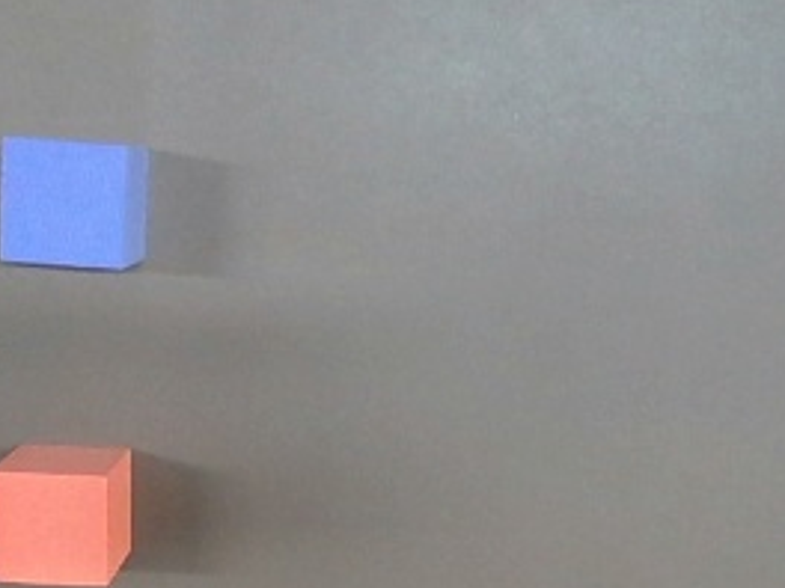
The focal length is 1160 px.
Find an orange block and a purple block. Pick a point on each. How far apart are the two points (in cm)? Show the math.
Orange block: at (57, 515), depth: about 58.8 cm
Purple block: at (72, 203), depth: about 55.7 cm
Difference across the image: about 15.5 cm
Depth difference = 58.8 - 55.7 = 3.1 cm
Distance = sqrt(difference across the image^2 + depth difference^2) = sqrt(15.5^2 + 3.1^2) = 15.8 cm
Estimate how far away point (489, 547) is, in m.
0.658
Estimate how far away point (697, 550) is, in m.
0.660
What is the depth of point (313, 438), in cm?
64.3
